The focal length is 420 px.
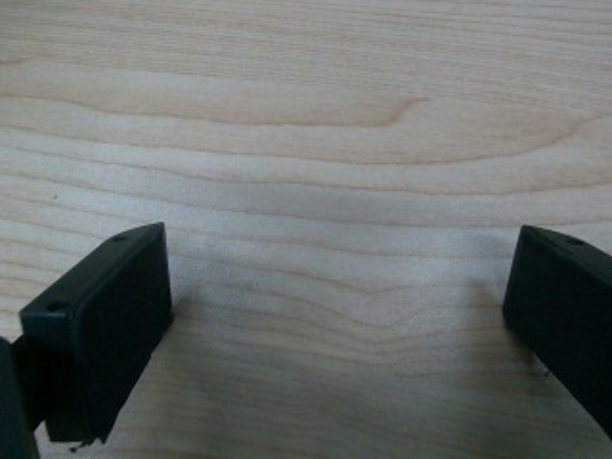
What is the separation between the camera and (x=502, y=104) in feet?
0.435

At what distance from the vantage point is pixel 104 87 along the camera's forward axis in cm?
13.4

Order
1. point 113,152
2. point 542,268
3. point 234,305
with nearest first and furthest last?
point 542,268 → point 234,305 → point 113,152

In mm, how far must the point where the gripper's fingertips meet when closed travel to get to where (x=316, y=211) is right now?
12

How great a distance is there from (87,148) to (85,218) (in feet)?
0.081

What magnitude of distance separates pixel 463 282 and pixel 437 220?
0.059 ft

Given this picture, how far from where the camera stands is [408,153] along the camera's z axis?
0.123 metres

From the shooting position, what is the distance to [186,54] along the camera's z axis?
142 mm

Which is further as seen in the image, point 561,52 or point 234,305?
point 561,52

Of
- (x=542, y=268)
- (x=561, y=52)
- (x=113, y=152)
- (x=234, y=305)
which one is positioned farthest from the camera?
(x=561, y=52)

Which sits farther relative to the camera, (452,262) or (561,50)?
(561,50)

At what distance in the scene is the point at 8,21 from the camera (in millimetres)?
149

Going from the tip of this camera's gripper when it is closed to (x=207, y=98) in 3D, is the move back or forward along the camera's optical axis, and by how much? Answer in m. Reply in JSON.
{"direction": "forward", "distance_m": 0.020}

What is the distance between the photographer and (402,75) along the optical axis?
138 millimetres

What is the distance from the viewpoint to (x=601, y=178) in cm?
12.0

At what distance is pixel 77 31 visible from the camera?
0.481 feet

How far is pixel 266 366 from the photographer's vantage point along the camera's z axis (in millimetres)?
95

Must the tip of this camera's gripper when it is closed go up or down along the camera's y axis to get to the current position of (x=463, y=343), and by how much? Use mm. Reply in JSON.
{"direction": "down", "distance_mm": 20}

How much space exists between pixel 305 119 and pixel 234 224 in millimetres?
42

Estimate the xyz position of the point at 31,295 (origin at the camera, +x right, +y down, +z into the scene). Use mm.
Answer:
(-69, 16, 101)

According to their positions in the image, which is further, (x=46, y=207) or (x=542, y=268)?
(x=46, y=207)

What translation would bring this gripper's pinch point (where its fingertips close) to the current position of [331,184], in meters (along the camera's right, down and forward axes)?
(0.001, -0.019, 0.005)

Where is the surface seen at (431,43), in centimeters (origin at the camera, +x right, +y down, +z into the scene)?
(4.4, -6.5, 14.5)

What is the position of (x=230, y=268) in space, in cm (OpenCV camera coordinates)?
(-1.9, 1.0, 10.5)

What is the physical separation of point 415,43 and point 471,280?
3.45 inches

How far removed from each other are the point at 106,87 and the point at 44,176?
3.7 cm

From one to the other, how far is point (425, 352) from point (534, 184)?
6.0 centimetres
